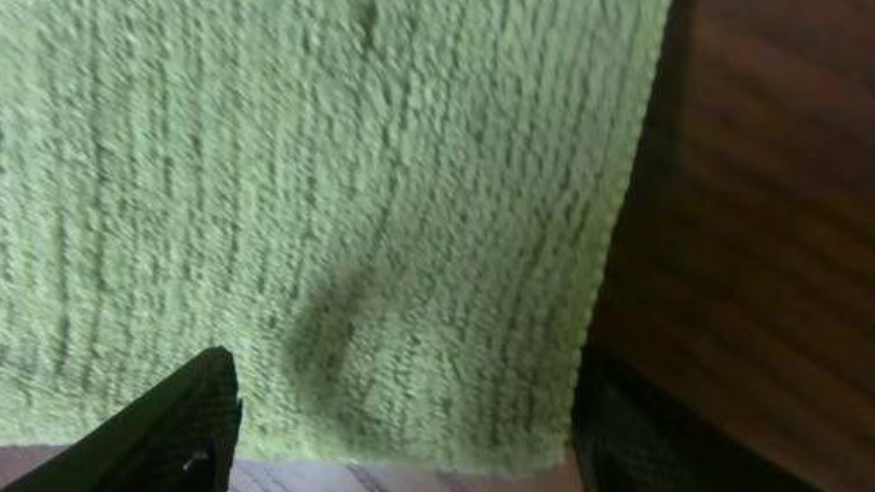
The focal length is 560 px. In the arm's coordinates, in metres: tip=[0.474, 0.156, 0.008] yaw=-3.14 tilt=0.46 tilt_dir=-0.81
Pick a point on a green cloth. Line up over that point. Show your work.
Green cloth: at (247, 100)
Where the gripper would land: (418, 362)
Gap right in the image ≈ -0.032 m
Gap up in the image ≈ 0.049 m
Image right, in the arm's axes = (cos(yaw), sin(yaw)) = (cos(-3.14), sin(-3.14)) = (-1.000, -0.002)
Image up, in the arm's axes = (-sin(yaw), cos(yaw)) = (0.002, -1.000)
Move = gap right * image right + gap up * image up = -0.032 * (-1.000, -0.002) + 0.049 * (0.002, -1.000) = (0.032, -0.049) m
New position = tip + move = (0.474, 0.156) + (0.032, -0.049) = (0.506, 0.107) m
Distance to move = sqrt(0.032^2 + (-0.049)^2) = 0.059 m
Lined up before the move (within 0.02 m)? 0.059 >= 0.02, so no
